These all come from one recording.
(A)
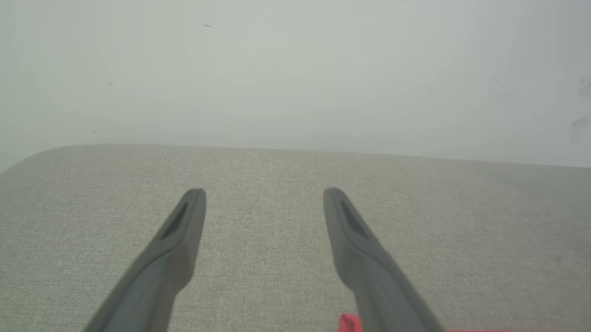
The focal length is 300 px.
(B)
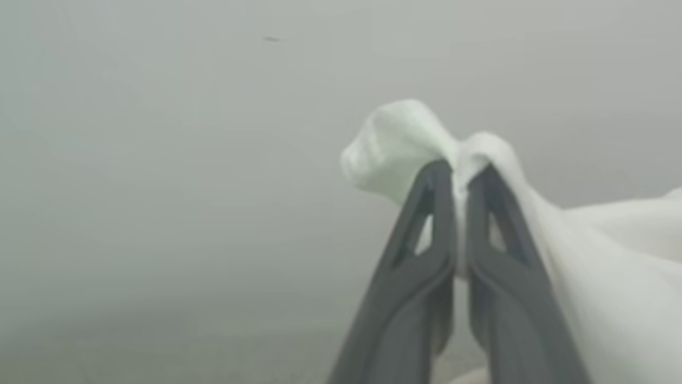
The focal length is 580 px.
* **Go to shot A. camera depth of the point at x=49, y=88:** 24in
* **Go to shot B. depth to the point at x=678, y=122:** 16in
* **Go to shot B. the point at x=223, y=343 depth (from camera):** 16in
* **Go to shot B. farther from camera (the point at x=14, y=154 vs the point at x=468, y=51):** the point at x=14, y=154
